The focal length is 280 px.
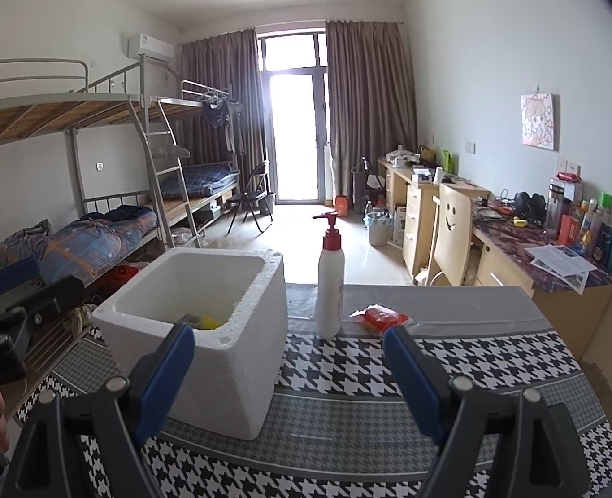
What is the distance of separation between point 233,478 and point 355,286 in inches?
17.14

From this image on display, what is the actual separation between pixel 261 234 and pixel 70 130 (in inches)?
92.87

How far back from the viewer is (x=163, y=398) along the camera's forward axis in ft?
0.24

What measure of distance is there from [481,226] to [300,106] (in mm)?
3336

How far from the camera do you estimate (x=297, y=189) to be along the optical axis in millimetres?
4017

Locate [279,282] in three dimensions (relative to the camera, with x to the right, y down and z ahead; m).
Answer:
(-0.032, 0.040, 0.328)

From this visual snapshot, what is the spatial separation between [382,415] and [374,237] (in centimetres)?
243.9

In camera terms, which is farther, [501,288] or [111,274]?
[111,274]

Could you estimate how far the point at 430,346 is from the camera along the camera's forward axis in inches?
15.35

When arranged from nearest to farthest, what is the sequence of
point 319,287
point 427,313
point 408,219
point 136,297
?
point 136,297, point 319,287, point 427,313, point 408,219

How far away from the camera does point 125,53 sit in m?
2.12

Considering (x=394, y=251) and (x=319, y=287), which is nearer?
(x=319, y=287)

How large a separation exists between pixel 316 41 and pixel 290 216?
2601 mm

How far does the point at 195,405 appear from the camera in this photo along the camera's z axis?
23.4cm

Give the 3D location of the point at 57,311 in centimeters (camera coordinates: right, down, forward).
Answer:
(-13.0, 3.3, 9.7)

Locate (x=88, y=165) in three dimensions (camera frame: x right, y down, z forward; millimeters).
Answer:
(-2140, -851, 1995)

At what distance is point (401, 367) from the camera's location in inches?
3.62

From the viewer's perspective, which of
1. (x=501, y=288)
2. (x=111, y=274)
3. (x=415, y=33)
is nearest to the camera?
(x=501, y=288)

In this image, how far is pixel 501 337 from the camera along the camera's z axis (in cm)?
38.0

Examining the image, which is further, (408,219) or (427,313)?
(408,219)

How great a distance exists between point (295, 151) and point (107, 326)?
388.0 centimetres

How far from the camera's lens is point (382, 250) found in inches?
100.51

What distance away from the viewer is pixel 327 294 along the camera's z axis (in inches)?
15.53
